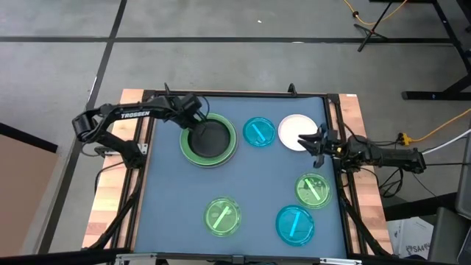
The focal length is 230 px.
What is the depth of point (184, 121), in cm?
92.5
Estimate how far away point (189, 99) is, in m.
0.849
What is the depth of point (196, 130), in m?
0.947
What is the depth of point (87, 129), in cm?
68.0
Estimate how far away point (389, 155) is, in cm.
86.0
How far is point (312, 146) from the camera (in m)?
0.860
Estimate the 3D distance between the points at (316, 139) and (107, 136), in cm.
74.9
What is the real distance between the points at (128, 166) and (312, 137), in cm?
74.1
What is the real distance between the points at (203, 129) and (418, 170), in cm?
85.5
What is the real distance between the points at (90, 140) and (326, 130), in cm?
80.6
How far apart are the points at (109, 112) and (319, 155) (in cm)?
69.0
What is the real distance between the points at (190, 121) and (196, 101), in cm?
13.0
